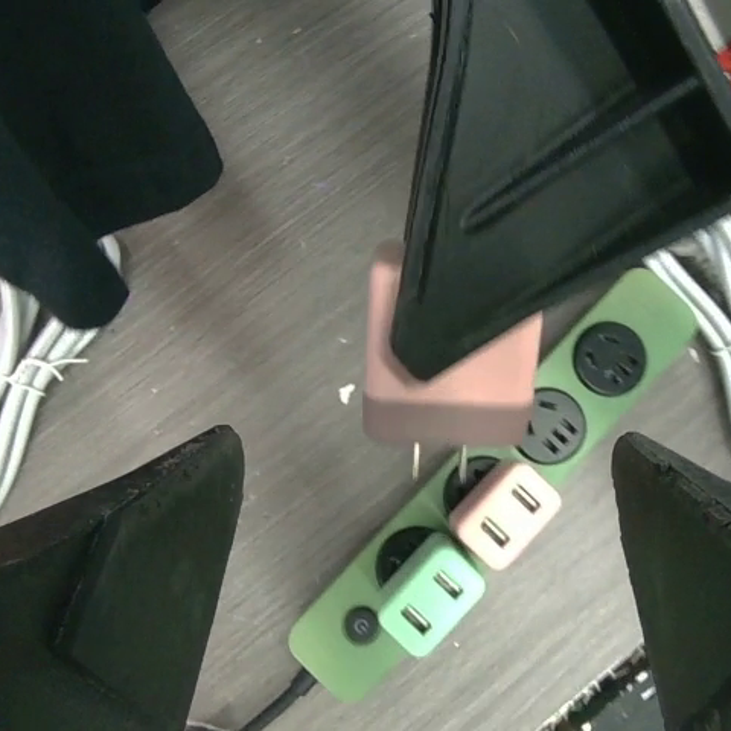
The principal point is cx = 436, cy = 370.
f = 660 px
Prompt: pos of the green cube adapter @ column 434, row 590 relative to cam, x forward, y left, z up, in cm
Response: [25.2, 0.1, -8.4]

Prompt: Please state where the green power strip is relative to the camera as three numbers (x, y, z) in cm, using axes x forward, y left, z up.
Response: [29.3, 3.9, -12.9]

